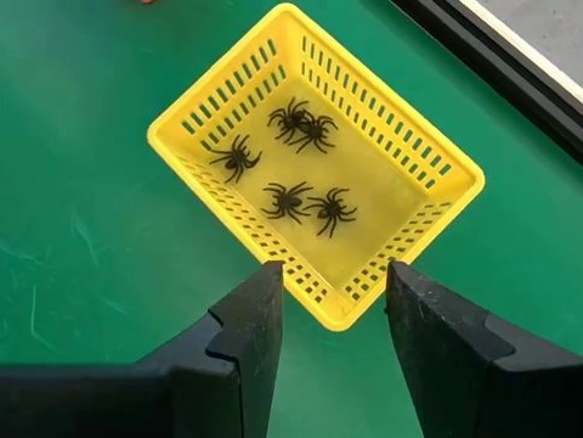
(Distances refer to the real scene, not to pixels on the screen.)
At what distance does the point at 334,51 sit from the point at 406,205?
10.3cm

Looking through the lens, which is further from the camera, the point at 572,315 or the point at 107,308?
the point at 107,308

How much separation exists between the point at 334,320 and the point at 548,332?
0.144 metres

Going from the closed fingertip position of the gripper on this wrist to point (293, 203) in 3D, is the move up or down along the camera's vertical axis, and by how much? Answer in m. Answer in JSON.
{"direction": "up", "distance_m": 0.028}

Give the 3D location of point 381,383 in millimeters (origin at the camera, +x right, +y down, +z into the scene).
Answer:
(56, 102, 243)

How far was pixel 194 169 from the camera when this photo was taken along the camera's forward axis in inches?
9.48

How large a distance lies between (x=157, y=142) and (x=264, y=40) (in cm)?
8.5

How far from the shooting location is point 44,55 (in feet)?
0.995

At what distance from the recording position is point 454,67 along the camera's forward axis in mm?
267

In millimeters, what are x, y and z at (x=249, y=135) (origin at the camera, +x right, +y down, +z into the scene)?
(-28, -56, 270)

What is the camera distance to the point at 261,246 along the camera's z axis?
8.57 inches

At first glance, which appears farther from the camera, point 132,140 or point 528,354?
point 132,140

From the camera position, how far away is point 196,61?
0.289 metres

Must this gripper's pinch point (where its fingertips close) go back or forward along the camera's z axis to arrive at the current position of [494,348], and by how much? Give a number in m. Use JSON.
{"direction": "back", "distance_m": 0.047}

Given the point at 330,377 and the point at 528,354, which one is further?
the point at 330,377

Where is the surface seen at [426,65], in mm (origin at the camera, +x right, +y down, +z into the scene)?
(94, -107, 270)

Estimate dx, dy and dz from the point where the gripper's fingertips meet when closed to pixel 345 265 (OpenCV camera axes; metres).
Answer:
(0.019, 0.012, 0.144)

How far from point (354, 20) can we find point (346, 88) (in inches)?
3.10

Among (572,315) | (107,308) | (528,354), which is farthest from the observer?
(107,308)

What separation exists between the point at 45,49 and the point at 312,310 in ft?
0.927

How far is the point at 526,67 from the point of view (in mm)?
248

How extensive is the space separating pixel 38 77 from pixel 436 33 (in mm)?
292

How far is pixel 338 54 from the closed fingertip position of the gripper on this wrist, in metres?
0.154

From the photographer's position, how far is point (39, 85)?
300 mm

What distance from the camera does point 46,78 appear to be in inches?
11.81

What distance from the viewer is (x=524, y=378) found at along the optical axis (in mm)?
50

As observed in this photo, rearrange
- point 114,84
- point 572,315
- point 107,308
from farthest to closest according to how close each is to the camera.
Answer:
point 114,84 > point 107,308 > point 572,315
